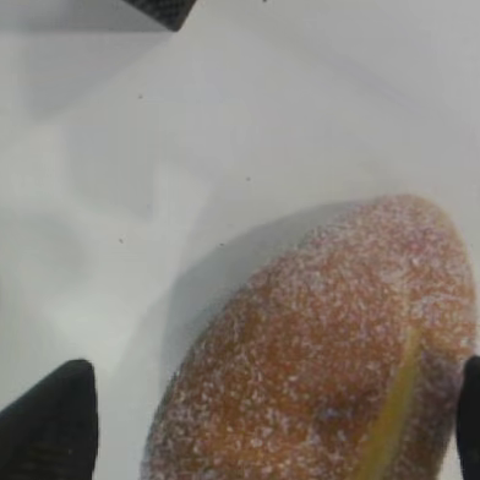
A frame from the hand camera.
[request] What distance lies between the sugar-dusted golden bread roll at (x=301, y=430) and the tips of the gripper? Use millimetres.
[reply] roughly 8 mm
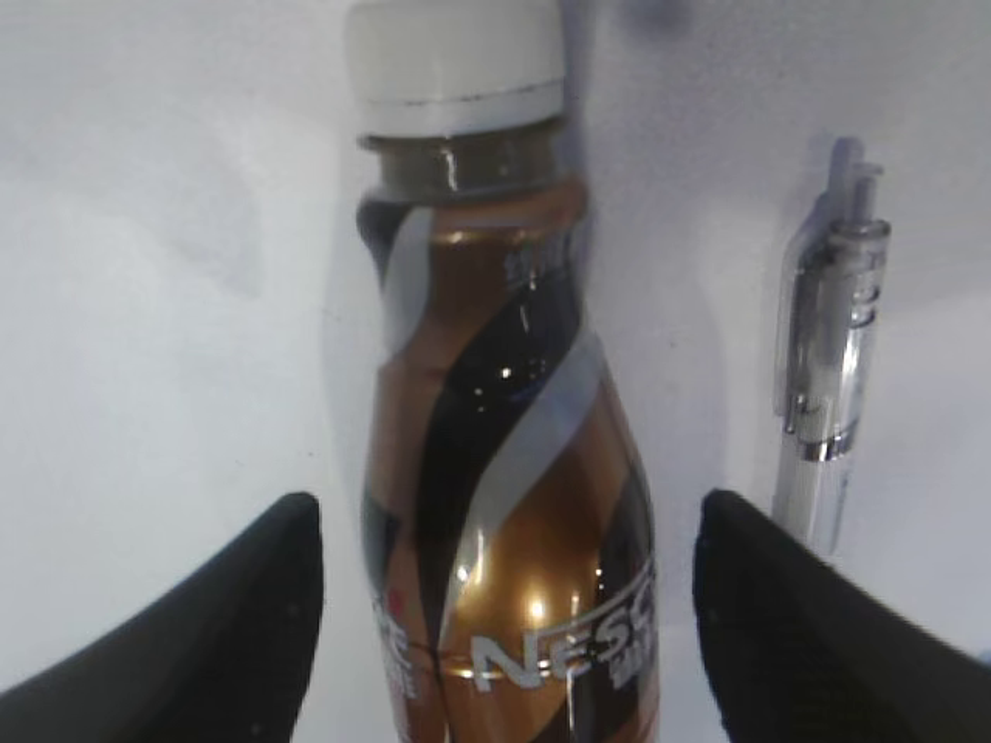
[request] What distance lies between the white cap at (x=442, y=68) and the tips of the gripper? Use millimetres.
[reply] roughly 72 mm
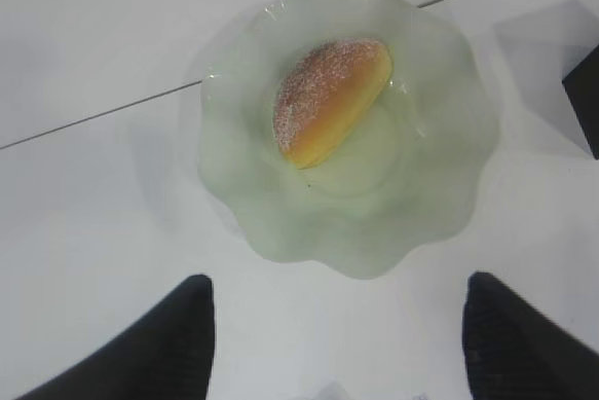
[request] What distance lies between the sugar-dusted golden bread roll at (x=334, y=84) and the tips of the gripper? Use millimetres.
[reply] roughly 258 mm
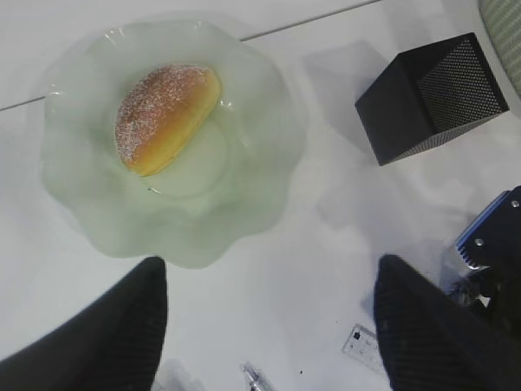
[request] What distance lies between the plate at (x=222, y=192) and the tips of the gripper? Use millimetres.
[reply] roughly 291 mm
